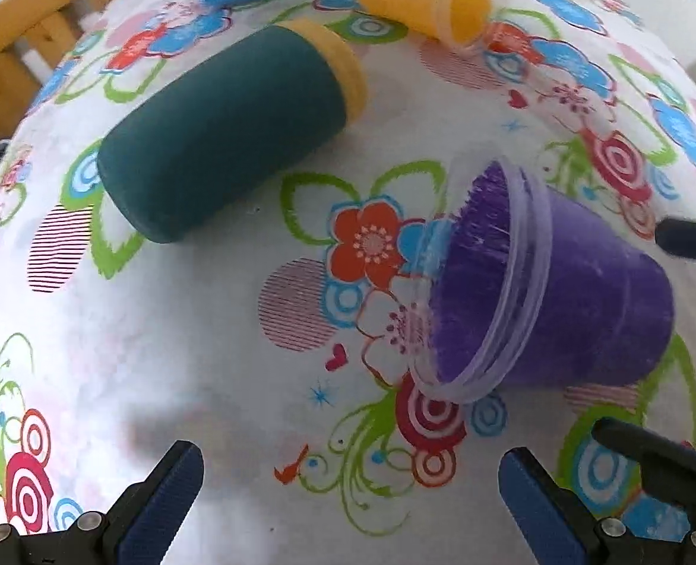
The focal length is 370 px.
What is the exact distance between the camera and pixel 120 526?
0.190 feet

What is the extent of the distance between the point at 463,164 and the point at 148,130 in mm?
137

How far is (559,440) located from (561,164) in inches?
5.45

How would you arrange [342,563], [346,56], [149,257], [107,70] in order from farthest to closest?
[107,70] > [149,257] > [346,56] > [342,563]

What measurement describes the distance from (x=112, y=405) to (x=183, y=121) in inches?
4.77

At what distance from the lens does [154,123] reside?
115mm

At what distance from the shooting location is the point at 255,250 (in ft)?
0.497

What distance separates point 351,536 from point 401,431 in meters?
0.045

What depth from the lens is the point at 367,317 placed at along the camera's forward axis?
13.9 cm

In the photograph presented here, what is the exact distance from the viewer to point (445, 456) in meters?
0.120

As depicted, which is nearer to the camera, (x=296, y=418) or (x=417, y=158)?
(x=296, y=418)

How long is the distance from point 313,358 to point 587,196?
0.522 feet

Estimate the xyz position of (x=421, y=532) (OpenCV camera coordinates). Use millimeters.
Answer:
(28, 91, 110)

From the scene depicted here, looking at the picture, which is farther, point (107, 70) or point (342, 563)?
point (107, 70)

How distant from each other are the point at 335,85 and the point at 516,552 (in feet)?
0.648

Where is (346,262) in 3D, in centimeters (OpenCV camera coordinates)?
(-0.1, -0.8, 14.8)

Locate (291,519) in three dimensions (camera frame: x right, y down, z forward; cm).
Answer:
(-2.1, 8.7, 11.3)

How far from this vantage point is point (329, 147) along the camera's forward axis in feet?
0.556

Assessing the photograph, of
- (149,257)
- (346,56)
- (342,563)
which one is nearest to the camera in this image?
(342,563)

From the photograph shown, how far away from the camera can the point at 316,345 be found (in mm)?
136

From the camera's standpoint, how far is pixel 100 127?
0.194m

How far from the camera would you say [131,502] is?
6.7 cm

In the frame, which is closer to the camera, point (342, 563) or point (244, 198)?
point (342, 563)
